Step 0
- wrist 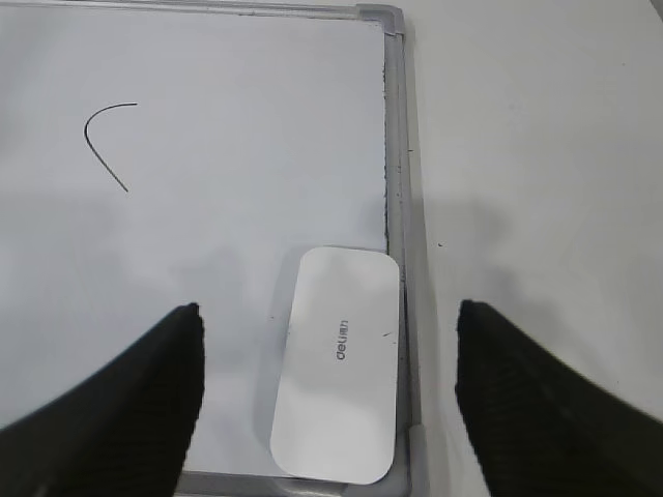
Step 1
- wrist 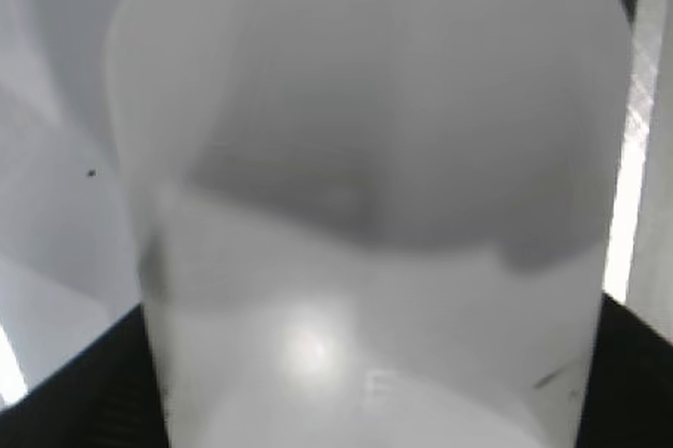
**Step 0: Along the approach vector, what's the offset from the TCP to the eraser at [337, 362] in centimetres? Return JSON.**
{"result_cm": 13}

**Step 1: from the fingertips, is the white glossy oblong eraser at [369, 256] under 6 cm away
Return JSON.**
{"result": true}

